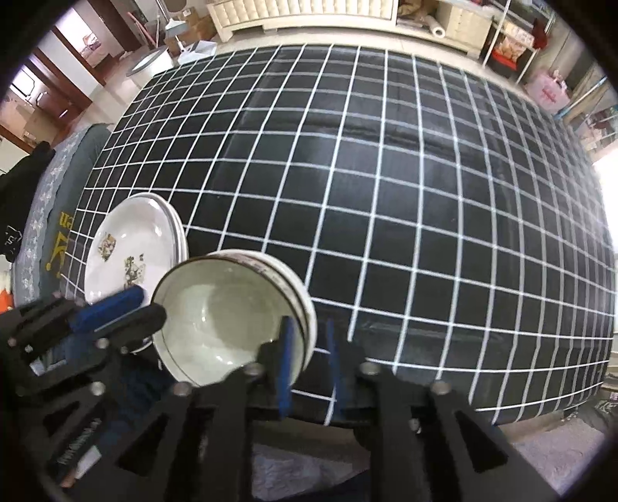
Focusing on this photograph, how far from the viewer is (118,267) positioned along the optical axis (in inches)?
9.27

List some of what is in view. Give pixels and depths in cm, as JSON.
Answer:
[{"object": "bowls", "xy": [224, 320], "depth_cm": 15.2}]

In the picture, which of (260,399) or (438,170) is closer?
(260,399)

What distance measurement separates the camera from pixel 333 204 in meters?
0.239

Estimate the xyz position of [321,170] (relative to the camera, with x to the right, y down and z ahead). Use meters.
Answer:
(0.013, -0.102, 0.248)

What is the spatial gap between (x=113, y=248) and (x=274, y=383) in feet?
1.008

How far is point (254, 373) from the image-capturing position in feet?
0.250

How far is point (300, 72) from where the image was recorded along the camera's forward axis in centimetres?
28.8

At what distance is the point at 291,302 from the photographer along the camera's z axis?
0.401ft

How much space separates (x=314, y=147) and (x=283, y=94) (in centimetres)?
12.2

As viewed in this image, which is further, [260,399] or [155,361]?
[155,361]

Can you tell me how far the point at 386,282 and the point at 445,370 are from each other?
11.4cm

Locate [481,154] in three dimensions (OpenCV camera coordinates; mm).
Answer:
(230, -145, 232)

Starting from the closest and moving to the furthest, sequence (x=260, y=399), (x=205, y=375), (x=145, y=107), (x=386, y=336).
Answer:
(x=260, y=399), (x=205, y=375), (x=386, y=336), (x=145, y=107)

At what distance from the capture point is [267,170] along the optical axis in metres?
0.255

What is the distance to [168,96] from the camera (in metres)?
0.322

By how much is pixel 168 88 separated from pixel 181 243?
41.2 centimetres

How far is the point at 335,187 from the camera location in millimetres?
242
